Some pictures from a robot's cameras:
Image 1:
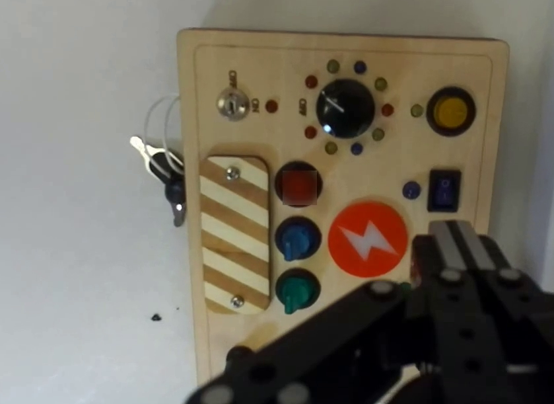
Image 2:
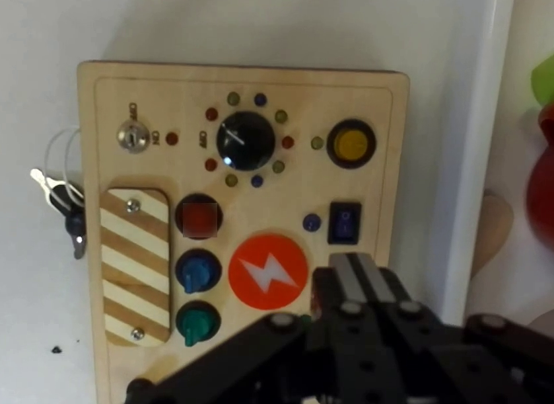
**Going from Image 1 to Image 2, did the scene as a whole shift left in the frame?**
yes

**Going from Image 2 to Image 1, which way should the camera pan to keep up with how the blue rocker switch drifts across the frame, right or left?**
right

